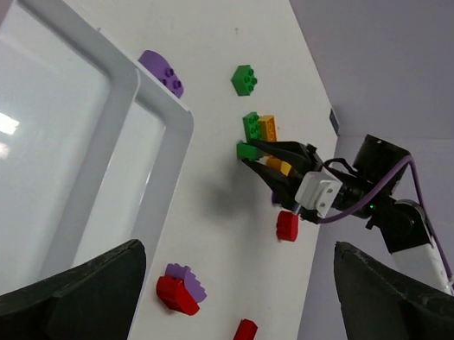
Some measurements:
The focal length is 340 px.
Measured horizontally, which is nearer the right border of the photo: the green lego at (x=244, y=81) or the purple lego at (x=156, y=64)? the green lego
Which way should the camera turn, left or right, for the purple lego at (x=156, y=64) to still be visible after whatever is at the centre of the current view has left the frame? left
